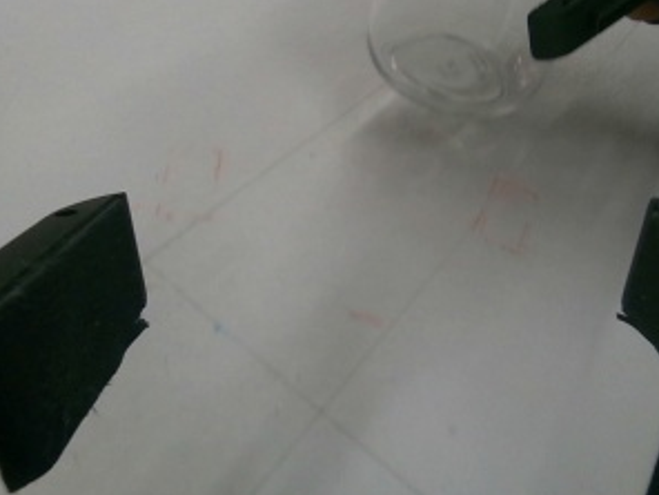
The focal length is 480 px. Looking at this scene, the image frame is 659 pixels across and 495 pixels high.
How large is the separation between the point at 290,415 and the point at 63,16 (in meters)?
0.267

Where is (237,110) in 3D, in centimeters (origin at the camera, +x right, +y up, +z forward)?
(-4.8, 7.2, 25.7)

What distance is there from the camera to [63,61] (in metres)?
0.264

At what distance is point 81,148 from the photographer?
0.746 feet

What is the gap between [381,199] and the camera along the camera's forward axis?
0.756ft

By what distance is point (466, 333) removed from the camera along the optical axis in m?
0.194

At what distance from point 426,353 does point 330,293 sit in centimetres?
4.5

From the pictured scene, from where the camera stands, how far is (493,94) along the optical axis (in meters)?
0.291

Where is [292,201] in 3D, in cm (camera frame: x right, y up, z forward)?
(-1.6, 2.1, 22.3)

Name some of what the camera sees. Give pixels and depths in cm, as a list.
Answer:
- bowl (444, 63): 30.5 cm

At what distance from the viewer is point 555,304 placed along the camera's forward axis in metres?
0.208

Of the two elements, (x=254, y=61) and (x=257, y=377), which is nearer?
(x=257, y=377)

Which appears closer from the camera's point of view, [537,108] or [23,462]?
[23,462]

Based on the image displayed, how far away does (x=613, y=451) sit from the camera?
6.75 inches

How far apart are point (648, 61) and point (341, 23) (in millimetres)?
228

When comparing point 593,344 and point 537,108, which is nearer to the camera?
point 593,344

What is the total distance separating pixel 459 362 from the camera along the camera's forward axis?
0.186 m

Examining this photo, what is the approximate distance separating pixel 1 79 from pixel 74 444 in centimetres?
19.4
